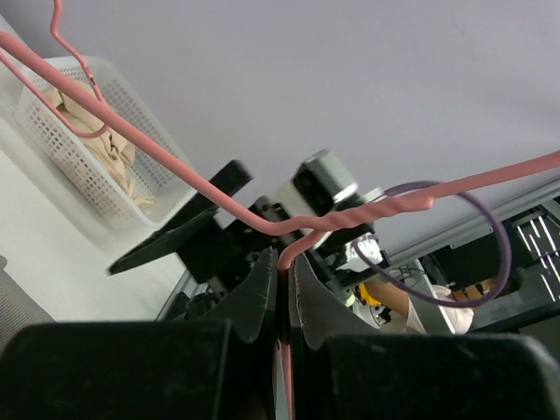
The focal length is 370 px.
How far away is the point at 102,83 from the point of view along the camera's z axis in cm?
78.9

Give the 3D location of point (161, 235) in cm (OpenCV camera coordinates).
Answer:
(-8.7, 1.8, 26.7)

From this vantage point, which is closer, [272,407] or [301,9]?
[272,407]

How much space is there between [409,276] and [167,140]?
807 millimetres

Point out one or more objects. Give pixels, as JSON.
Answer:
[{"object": "pink wire", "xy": [161, 153]}]

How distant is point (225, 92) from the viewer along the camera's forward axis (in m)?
0.78

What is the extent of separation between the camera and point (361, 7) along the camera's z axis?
2.230 ft

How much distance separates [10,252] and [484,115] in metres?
0.87

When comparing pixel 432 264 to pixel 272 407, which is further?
pixel 432 264

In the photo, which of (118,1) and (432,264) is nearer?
(118,1)

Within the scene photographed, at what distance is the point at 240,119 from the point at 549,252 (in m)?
5.29

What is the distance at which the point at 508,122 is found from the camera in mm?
735

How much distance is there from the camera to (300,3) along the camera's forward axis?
0.69 m

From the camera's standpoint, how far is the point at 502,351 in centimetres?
3.3

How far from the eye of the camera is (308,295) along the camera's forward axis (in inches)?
3.64

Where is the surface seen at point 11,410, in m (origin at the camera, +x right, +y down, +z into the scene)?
(-0.023, 0.017, 0.031)

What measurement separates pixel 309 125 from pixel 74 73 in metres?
0.48

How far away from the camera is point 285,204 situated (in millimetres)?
303
